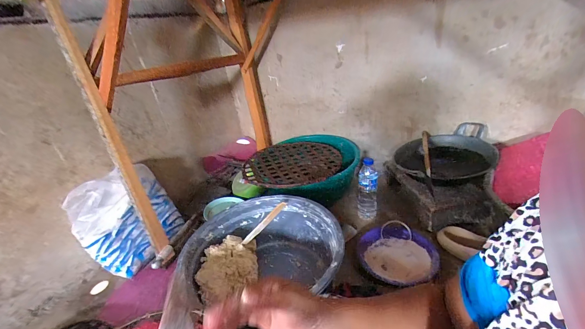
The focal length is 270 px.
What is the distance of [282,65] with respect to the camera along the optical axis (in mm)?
1202

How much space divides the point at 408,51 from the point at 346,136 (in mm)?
423

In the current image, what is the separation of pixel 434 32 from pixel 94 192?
1208mm

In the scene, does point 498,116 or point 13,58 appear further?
point 498,116

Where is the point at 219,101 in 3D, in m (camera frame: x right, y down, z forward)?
(-0.377, -0.324, 1.362)

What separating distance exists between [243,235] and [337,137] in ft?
2.091

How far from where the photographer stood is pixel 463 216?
0.838 meters

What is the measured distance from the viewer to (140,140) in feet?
3.316

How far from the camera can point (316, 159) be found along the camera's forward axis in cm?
106.8

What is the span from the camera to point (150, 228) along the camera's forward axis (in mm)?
845

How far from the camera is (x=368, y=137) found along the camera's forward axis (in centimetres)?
116.9

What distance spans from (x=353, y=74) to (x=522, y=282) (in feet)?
3.215

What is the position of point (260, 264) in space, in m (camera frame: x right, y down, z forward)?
(-0.100, 0.317, 0.843)

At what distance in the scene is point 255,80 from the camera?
1273 mm

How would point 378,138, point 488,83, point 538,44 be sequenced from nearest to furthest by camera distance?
point 538,44, point 488,83, point 378,138

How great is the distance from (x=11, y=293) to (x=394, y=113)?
1.377m

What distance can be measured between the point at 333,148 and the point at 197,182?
64.3 centimetres

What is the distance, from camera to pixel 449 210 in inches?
32.59

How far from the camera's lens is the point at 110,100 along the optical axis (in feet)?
2.238

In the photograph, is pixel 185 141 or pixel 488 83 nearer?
pixel 488 83

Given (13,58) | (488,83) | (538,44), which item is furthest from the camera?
(488,83)

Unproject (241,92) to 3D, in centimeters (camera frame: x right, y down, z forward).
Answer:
(-26.4, -37.3, 137.1)

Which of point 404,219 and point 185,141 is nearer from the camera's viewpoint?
point 404,219
